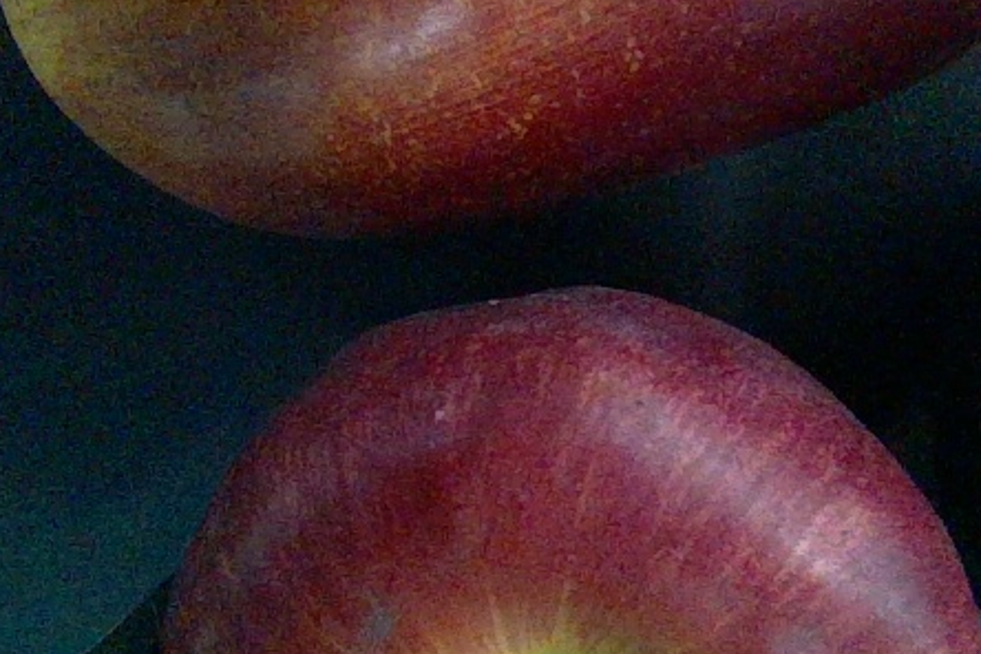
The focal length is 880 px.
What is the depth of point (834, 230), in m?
0.130
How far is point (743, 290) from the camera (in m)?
0.132
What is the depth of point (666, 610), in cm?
6.2
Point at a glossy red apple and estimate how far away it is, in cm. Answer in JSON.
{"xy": [564, 619], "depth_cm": 6.3}
